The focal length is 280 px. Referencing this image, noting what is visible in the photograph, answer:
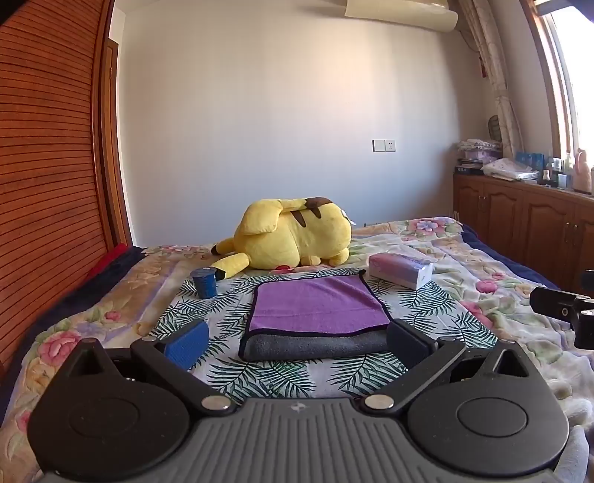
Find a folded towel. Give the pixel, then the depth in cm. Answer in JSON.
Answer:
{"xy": [316, 308], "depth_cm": 59.0}

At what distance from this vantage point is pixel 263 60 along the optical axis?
1.558 meters

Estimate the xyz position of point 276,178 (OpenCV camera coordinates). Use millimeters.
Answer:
(-167, -538, 1837)

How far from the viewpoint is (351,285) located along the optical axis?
0.669 meters

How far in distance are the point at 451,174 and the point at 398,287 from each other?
65.81 inches

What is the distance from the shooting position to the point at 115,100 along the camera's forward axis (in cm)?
146.1

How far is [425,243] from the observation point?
101.3 cm

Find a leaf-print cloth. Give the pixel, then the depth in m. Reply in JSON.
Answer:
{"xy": [230, 308], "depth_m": 0.619}

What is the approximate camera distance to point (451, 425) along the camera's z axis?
4.7 cm

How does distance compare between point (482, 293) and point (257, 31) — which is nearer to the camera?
point (482, 293)

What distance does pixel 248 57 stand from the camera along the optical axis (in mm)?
1542

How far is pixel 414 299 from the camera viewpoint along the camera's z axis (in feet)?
1.957

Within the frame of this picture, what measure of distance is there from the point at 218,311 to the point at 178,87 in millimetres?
1783

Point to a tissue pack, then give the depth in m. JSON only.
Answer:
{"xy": [401, 269], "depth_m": 0.659}

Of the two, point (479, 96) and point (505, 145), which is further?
point (479, 96)

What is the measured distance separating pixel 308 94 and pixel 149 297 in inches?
64.56

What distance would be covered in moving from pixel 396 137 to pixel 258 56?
3.746 feet

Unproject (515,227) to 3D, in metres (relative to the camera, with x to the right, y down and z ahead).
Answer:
(1.257, -0.172, 1.254)

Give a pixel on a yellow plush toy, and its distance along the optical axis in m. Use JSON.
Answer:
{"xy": [293, 234], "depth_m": 0.884}

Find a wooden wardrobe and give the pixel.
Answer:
(45, 186)

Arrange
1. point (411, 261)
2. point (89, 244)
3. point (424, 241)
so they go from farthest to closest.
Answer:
point (424, 241)
point (89, 244)
point (411, 261)

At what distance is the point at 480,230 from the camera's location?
1613 millimetres

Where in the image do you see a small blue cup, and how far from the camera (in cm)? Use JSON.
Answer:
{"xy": [204, 282], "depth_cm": 65.9}
